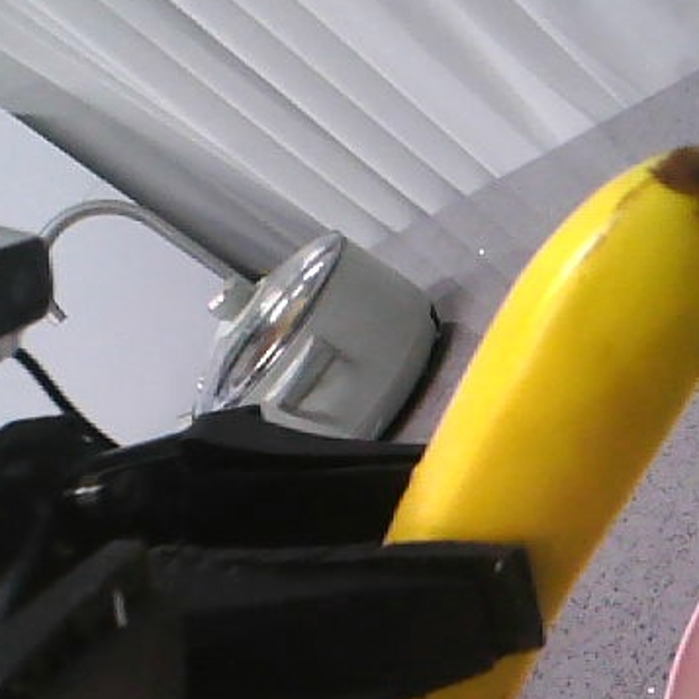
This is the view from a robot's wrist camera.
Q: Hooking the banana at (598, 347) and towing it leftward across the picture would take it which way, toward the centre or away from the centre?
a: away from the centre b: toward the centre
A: b
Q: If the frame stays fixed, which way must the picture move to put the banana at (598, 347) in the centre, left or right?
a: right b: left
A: b
